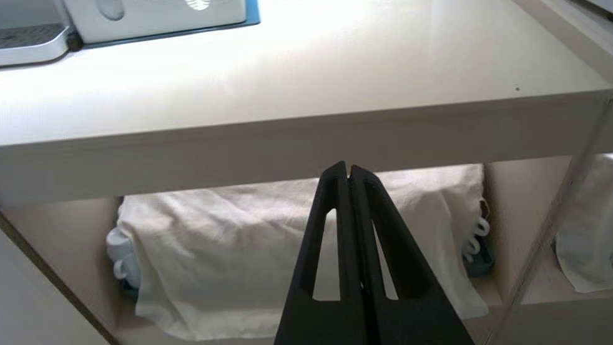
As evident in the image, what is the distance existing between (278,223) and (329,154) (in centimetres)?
31.5

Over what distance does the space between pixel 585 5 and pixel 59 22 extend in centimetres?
85.9

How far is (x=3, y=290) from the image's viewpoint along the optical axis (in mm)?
670

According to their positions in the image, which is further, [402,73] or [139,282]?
[139,282]

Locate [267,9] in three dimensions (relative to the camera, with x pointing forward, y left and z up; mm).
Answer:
(756, 71, 295)

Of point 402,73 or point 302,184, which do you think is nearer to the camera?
point 402,73

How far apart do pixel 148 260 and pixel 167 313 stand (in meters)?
0.122

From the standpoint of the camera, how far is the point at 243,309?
83.4cm

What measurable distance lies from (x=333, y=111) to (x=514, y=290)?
553 millimetres

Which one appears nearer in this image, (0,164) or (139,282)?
(0,164)

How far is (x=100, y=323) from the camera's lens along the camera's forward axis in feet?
2.584

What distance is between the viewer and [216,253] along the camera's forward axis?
31.85 inches

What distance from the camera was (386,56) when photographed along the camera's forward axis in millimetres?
570

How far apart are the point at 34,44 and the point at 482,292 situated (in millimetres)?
919

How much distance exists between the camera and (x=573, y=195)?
59.1cm

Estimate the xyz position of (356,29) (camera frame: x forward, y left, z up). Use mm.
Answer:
(646, -78, 221)

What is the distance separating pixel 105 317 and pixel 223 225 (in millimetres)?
305

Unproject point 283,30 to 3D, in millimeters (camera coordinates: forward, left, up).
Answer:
(672, 37, 228)

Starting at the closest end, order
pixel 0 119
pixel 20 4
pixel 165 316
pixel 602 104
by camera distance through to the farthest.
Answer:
pixel 602 104 < pixel 0 119 < pixel 20 4 < pixel 165 316

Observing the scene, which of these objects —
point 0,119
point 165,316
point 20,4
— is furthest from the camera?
point 165,316

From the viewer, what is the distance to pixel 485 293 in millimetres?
813

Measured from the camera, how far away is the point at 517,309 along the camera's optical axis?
80.6 cm

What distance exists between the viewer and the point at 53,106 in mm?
549
